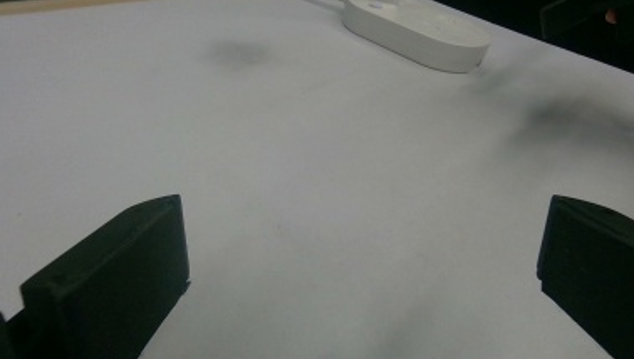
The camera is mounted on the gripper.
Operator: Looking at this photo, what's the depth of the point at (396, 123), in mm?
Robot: 289
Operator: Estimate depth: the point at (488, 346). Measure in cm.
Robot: 16.2
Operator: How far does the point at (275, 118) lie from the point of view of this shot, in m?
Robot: 0.271
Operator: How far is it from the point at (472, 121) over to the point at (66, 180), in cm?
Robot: 29.4
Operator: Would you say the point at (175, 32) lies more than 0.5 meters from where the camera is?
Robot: no
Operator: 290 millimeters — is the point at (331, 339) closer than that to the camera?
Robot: yes
